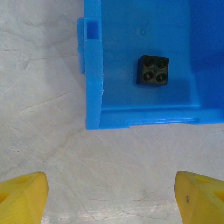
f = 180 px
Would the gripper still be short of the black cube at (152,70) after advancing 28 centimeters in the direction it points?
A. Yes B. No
B.
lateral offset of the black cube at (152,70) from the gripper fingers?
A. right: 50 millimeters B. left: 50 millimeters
A.
